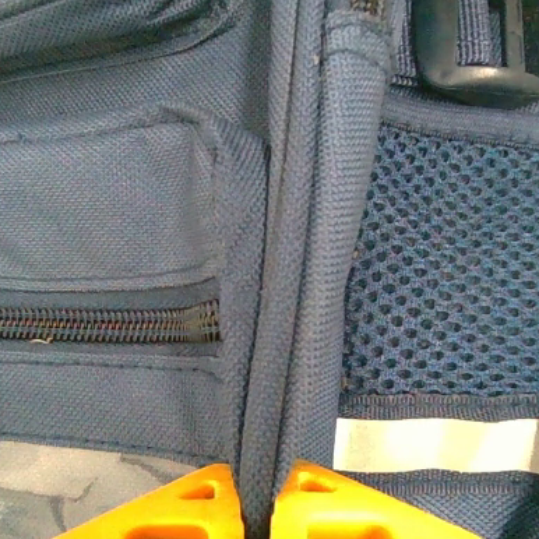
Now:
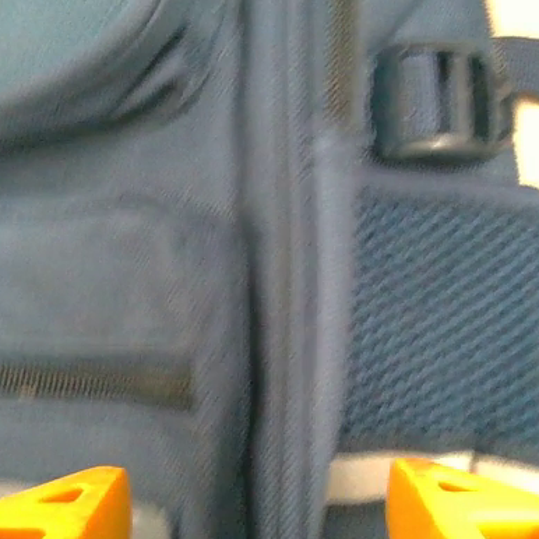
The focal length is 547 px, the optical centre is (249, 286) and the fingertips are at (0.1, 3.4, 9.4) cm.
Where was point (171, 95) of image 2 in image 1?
[214, 5]
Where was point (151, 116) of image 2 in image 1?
[190, 30]
